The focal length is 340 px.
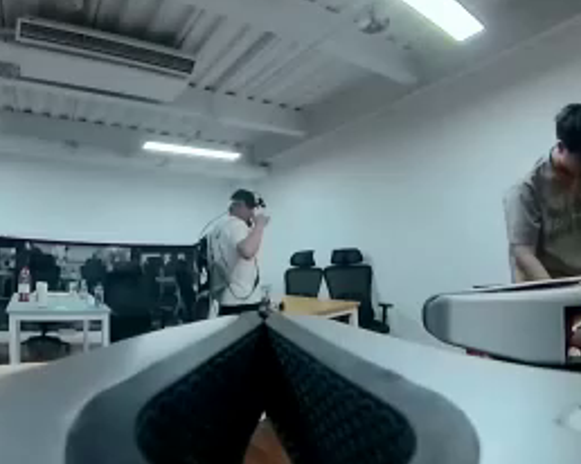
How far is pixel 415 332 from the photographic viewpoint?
329.0cm

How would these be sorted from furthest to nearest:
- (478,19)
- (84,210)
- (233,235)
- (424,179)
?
(84,210) → (424,179) → (233,235) → (478,19)

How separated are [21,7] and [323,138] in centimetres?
353.3

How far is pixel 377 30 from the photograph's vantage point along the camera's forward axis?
174.7 centimetres

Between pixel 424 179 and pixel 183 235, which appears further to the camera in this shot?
pixel 183 235

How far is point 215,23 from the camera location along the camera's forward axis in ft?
7.652

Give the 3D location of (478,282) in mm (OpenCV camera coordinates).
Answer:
(1606, 482, 2810)

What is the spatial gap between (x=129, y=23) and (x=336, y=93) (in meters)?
2.481

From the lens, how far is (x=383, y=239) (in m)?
3.575

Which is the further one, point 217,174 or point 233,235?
point 217,174

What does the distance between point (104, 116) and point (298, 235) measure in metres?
3.079

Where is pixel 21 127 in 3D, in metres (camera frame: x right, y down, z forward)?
(-3.425, -1.178, 3.418)

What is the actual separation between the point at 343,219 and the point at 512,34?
257.7cm

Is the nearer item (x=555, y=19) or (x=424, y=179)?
(x=555, y=19)

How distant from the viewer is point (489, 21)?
2312 mm

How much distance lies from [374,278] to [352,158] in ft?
4.476

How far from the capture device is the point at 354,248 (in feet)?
12.201

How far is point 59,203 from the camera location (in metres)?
4.096

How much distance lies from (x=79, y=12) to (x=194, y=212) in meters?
3.593

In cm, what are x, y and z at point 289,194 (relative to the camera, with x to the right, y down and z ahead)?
(-1.3, -51.7, 477.1)

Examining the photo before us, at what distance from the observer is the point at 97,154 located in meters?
3.945

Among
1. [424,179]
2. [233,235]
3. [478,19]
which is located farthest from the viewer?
[424,179]

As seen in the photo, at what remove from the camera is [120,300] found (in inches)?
125.27
